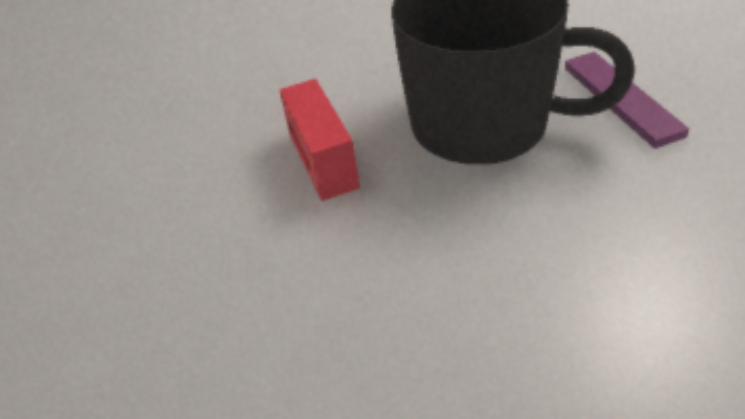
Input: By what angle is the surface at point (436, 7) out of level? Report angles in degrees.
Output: 87 deg.
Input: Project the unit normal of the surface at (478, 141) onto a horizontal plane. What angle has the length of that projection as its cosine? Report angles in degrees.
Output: 5 deg.
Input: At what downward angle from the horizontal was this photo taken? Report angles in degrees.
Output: 46 deg.
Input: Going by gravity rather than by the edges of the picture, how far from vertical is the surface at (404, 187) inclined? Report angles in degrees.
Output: 90 deg.
